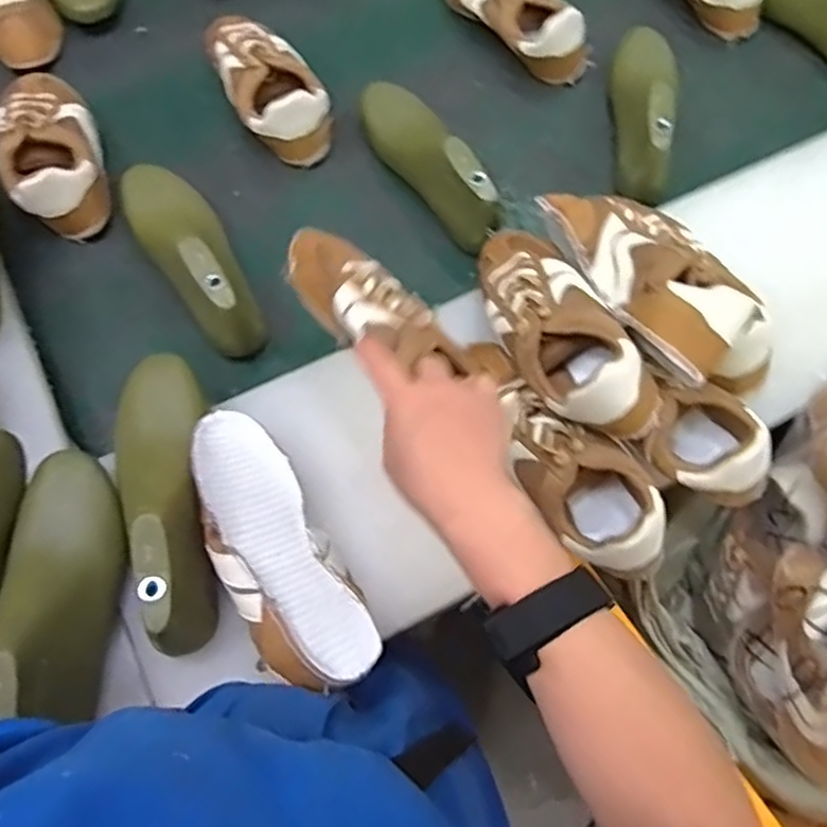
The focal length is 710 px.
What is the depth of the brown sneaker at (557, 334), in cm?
59.5
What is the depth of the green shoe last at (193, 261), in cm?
69.1
